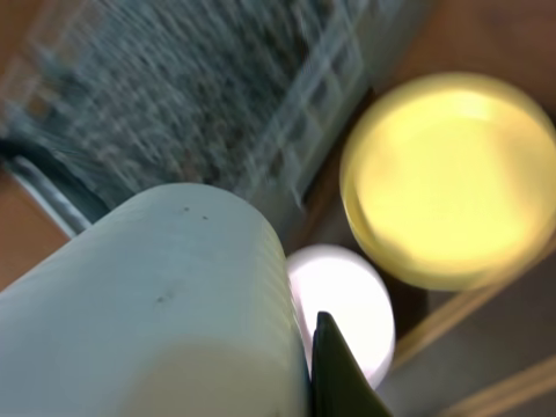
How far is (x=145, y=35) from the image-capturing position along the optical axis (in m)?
0.62

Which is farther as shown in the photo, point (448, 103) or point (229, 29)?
point (229, 29)

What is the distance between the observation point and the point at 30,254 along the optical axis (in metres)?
0.64

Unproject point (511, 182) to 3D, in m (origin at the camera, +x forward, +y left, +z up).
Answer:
(0.317, -0.205, 0.023)

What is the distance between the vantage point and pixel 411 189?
0.36 meters

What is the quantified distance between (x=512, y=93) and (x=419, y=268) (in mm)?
184

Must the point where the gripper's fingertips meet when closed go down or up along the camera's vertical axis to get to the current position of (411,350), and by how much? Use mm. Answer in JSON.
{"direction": "down", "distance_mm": 91}

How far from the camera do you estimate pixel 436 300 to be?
1.067 ft

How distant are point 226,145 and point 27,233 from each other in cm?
43.2

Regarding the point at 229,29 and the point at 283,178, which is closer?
the point at 283,178

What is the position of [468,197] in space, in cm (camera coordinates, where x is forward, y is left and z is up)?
(33.3, -17.4, 1.0)

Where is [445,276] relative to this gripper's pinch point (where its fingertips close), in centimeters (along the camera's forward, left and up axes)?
(22.6, -14.2, -2.5)

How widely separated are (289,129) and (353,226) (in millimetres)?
112

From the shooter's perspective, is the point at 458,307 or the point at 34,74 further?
the point at 34,74

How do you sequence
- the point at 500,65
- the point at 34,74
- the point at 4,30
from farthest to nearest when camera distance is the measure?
the point at 4,30 → the point at 34,74 → the point at 500,65

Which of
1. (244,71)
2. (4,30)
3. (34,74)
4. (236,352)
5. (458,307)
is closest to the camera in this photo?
(236,352)

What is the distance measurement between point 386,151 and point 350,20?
0.424 ft

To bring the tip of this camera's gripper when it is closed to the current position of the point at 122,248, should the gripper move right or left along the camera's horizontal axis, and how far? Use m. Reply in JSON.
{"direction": "left", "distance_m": 0.038}

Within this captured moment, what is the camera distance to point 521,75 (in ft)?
1.12

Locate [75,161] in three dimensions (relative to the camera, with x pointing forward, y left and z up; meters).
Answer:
(0.597, 0.312, 0.073)

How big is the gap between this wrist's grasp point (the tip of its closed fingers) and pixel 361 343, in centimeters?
24.4

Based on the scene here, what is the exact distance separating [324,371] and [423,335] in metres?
0.30

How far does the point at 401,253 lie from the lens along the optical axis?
13.68 inches

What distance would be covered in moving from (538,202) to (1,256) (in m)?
0.81

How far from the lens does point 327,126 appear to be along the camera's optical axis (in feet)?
1.22

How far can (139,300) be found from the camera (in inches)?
2.68

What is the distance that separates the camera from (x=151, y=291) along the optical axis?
7.0cm
